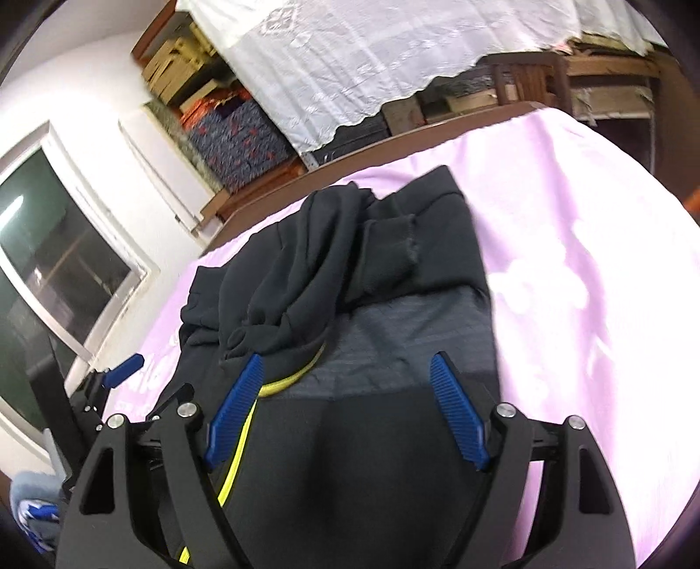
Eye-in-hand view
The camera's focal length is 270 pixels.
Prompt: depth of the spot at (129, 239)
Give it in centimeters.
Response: ~100.6 centimetres

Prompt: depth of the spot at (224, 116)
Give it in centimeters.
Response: ~116.4 centimetres

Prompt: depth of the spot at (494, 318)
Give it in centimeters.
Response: ~15.3 centimetres

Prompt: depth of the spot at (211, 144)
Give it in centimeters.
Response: ~126.0 centimetres

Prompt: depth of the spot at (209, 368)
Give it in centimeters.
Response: ~25.8 centimetres

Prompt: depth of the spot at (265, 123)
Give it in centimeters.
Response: ~114.1 centimetres

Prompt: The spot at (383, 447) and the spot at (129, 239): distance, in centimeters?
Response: ~145.3 centimetres

